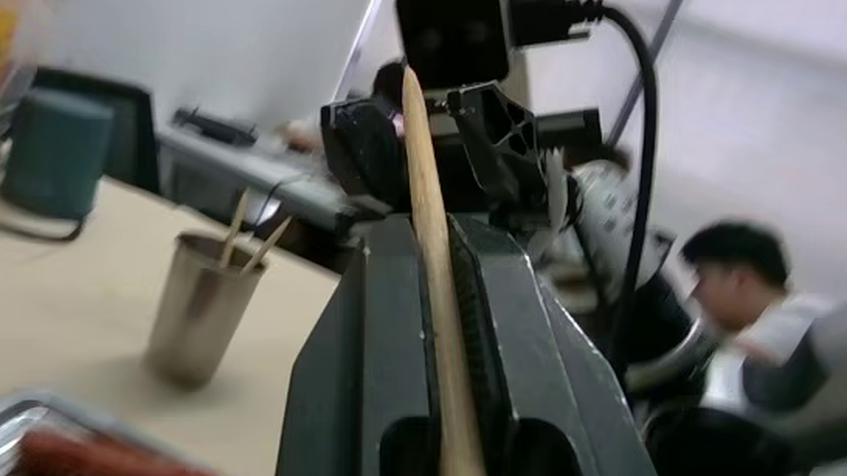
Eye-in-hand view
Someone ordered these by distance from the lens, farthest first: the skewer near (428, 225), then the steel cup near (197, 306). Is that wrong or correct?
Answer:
wrong
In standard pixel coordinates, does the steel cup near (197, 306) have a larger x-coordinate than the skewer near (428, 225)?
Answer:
no
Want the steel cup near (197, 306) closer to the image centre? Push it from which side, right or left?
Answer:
left
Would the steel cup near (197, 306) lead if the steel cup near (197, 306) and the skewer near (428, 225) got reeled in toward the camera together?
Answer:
no
